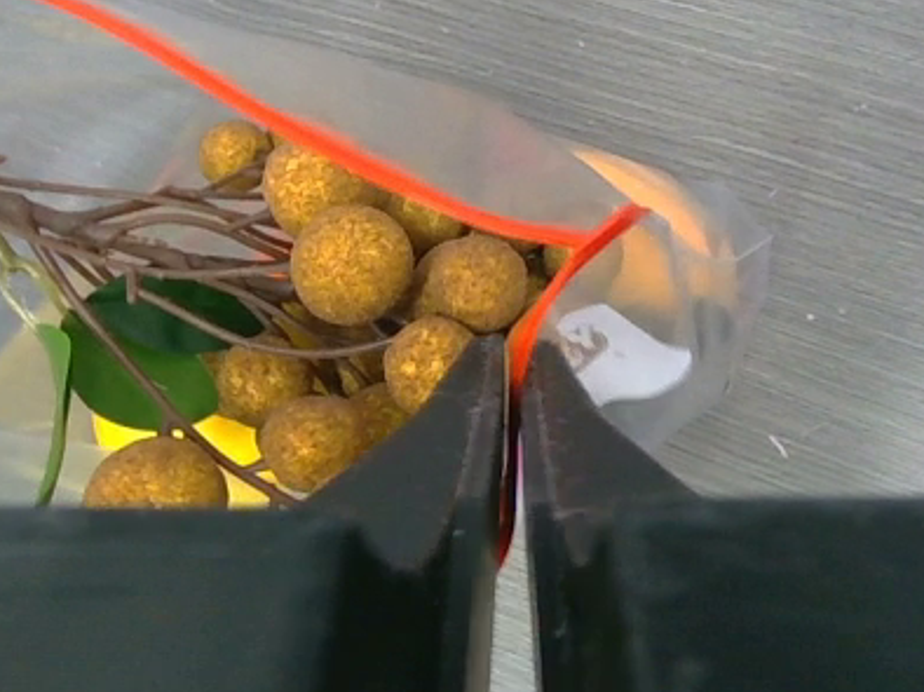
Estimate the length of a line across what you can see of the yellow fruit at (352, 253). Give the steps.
Actual size ~ 2.3 cm
Edge pixels: (352, 207), (352, 324)
Apparent size = 324 - 207 = 117 px
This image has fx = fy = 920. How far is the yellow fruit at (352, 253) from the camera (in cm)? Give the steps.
Distance from the camera = focal length * actual size / apparent size = 920 * 2.3 / 117 = 18.1 cm
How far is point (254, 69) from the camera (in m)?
0.419
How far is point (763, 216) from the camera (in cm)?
36.4
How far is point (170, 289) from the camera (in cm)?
19.4
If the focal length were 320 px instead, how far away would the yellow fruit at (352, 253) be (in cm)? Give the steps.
Distance from the camera = focal length * actual size / apparent size = 320 * 2.3 / 117 = 6.3 cm
